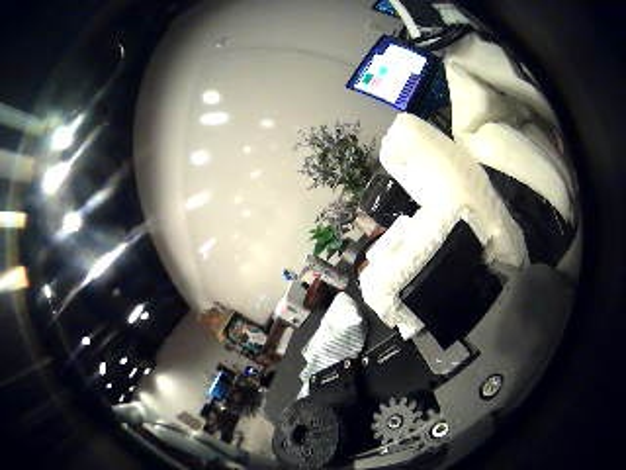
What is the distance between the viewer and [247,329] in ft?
4.433

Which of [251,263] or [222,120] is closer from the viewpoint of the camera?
[222,120]

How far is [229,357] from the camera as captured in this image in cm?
360.2

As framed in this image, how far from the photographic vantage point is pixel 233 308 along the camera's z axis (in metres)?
2.145

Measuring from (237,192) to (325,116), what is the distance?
2.432 ft

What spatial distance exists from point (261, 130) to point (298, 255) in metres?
0.848

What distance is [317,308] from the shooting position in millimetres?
748

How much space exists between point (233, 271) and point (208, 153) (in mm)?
1198

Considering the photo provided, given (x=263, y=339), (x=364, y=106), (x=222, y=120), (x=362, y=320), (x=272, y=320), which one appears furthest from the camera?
(x=272, y=320)

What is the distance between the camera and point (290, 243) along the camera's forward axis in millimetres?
1044

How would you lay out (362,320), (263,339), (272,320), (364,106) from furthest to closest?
(272,320) → (263,339) → (364,106) → (362,320)

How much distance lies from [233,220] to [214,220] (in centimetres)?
26.1

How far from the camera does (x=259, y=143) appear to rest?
730mm

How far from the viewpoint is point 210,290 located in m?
2.091

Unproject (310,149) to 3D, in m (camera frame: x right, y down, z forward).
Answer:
(-0.009, -0.411, 0.681)

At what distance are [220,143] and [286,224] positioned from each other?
2.339ft

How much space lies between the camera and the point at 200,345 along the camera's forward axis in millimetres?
3518

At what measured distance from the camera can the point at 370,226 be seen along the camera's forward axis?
1.781ft

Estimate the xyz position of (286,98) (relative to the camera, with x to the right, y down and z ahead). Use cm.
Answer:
(-12.2, -64.3, 55.3)

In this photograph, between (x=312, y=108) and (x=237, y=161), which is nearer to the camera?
(x=312, y=108)

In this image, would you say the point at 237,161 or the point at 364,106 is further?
the point at 237,161

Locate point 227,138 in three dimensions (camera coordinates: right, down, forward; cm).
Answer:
(-52.7, -59.1, 75.2)

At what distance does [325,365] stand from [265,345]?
1.428m
